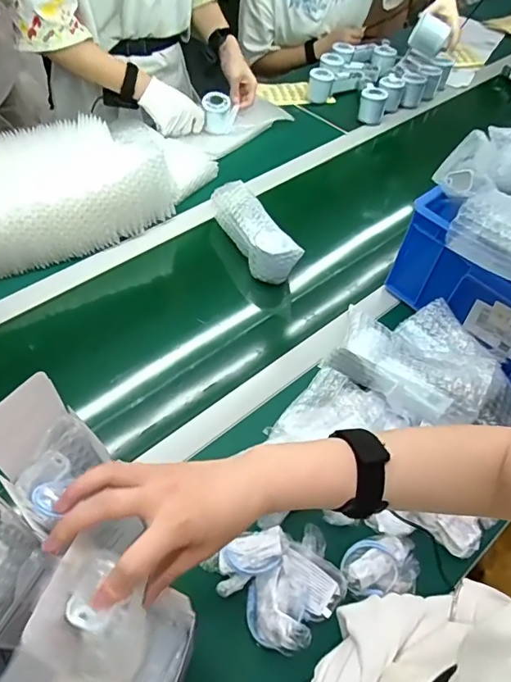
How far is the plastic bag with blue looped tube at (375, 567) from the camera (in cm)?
52.1
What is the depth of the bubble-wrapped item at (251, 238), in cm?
79.5
